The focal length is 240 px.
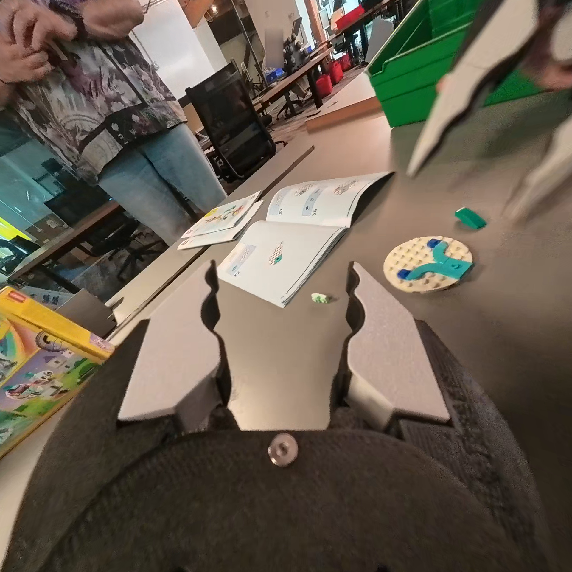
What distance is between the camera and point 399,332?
8.4 cm

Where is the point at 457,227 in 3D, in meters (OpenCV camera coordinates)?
(0.153, -0.053, 0.215)

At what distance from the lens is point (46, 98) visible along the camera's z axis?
2.187 ft

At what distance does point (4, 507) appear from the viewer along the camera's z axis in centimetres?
24.1

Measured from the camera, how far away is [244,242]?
37.9 centimetres

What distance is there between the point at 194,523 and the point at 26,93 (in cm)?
111.2

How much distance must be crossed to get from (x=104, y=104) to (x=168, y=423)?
1.018 metres

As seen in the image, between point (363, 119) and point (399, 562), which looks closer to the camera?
point (399, 562)

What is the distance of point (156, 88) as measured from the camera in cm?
83.5

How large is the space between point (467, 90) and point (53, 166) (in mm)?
6615

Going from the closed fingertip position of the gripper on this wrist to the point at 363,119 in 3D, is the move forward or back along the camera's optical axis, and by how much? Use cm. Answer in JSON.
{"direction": "forward", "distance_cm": 38.6}

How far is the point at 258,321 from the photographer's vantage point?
253 mm

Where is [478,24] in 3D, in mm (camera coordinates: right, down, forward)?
(119, -162, 148)

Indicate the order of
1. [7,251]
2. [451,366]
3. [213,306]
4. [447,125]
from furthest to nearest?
1. [7,251]
2. [447,125]
3. [213,306]
4. [451,366]

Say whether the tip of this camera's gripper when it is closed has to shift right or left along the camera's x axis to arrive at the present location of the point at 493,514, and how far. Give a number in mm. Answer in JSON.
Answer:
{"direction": "right", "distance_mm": 39}

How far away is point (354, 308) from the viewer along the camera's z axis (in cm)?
10.5

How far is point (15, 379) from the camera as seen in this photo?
27.9cm

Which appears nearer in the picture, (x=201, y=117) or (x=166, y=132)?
(x=166, y=132)

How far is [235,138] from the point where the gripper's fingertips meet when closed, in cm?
216.4

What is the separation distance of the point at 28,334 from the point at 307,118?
0.776m

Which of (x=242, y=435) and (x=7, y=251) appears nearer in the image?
(x=242, y=435)

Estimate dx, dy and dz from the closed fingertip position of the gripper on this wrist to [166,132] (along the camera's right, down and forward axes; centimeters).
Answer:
(-43.6, -54.3, 72.2)

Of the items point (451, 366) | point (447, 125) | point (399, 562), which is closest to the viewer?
point (399, 562)

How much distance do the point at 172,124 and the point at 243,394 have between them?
3.328 feet

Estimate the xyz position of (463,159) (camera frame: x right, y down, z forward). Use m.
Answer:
(0.204, -0.146, 0.276)

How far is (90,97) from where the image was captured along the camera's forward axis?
0.700m

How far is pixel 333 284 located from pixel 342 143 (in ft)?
1.311
